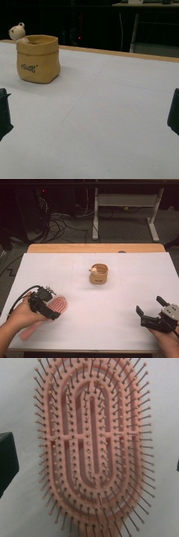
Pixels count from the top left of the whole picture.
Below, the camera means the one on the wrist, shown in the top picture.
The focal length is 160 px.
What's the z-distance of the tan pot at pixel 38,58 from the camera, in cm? 28.4 centimetres
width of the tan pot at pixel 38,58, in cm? 7.6 centimetres
